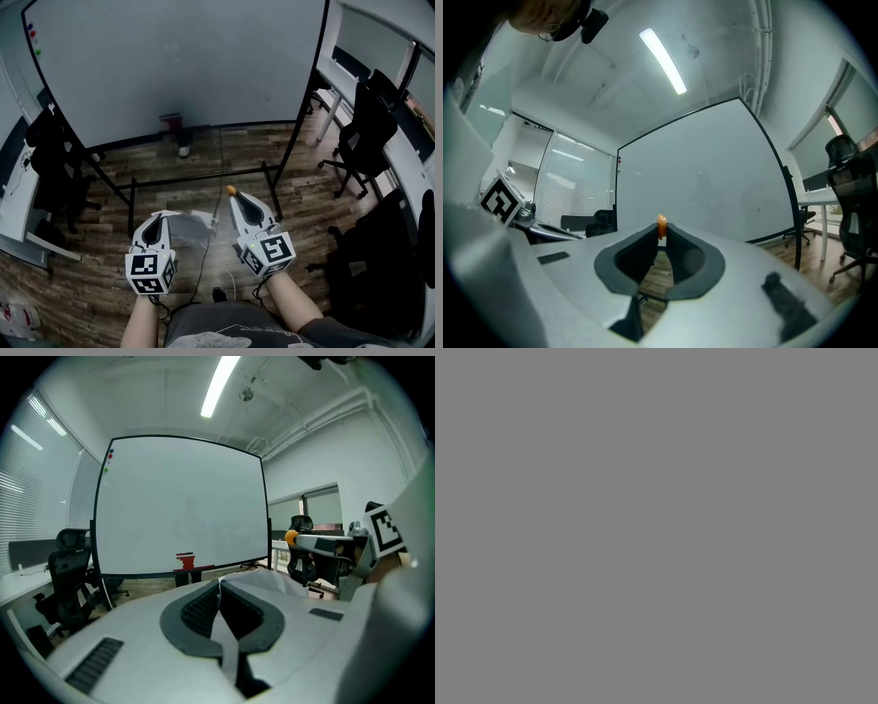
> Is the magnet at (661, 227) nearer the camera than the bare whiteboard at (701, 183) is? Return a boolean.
True
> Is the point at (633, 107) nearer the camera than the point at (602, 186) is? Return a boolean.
False
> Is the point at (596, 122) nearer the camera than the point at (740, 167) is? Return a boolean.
False
